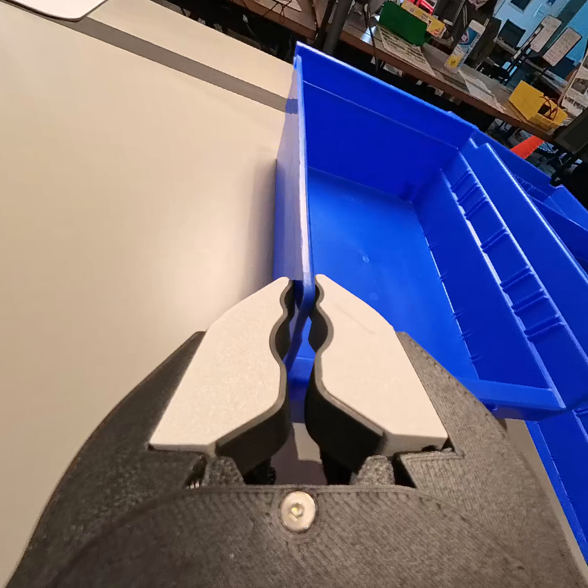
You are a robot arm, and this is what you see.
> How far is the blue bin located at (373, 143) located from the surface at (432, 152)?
About 3 in apart.
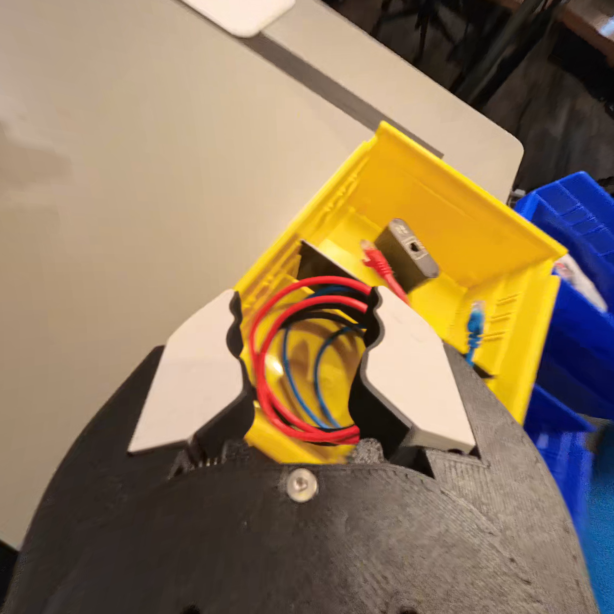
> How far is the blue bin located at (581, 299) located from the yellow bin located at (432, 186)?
About 8 in apart.
